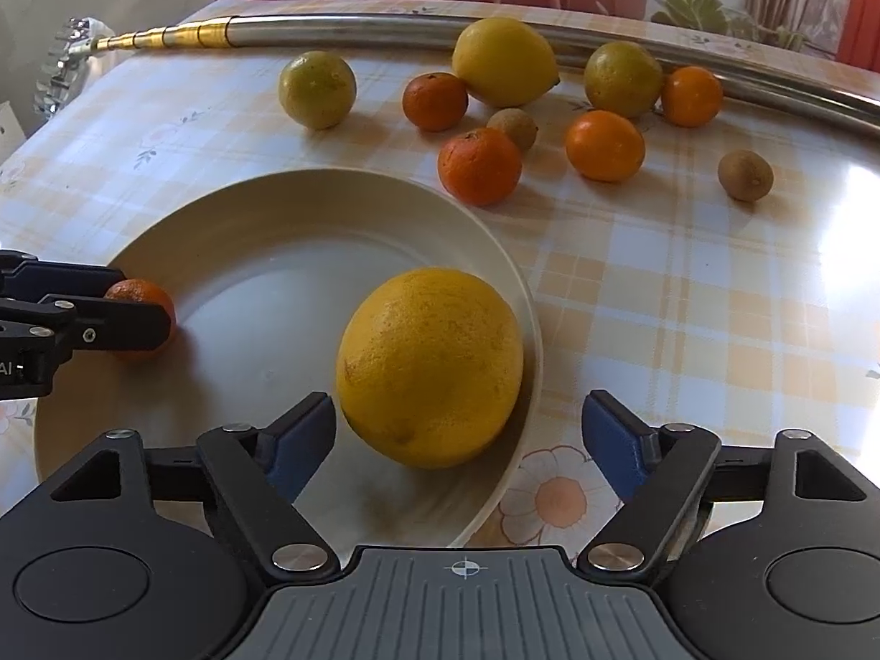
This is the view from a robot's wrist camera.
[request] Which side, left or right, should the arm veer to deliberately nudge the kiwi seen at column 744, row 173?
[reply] Right
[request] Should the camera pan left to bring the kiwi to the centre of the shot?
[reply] No
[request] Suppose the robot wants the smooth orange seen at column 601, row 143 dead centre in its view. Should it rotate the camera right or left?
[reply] Right
